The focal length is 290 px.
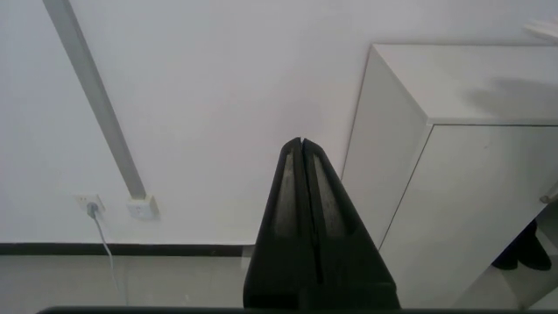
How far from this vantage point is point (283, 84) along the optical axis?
22.75 inches

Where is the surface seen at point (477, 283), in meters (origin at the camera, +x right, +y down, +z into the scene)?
(0.564, 0.360, 0.793)

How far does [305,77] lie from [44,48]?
1.600 feet

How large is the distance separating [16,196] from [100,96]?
436 millimetres

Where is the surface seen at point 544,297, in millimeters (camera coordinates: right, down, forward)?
(621, 329, 654)

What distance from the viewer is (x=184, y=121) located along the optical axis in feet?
2.023

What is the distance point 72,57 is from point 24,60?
9.8cm

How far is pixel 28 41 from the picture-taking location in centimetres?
50.8

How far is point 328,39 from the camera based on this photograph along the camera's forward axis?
20.91 inches

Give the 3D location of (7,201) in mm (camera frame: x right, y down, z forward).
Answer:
(-724, 118, 744)

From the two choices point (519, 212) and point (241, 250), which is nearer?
point (519, 212)

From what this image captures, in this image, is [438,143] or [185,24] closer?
[438,143]

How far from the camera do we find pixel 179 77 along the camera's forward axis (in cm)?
56.0

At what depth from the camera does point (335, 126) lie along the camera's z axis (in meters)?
0.639

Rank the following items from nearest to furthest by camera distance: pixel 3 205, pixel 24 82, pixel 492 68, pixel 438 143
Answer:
pixel 438 143 → pixel 492 68 → pixel 24 82 → pixel 3 205

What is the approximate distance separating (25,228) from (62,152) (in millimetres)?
361

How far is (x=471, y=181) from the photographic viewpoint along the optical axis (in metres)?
0.392

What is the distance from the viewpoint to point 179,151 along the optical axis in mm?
664

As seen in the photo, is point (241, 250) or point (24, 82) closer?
point (24, 82)

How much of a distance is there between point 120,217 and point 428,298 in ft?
2.755

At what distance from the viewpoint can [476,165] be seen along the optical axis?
0.373 m

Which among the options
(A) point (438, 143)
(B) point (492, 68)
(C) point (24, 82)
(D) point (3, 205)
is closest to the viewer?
(A) point (438, 143)

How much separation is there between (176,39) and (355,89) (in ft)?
1.175
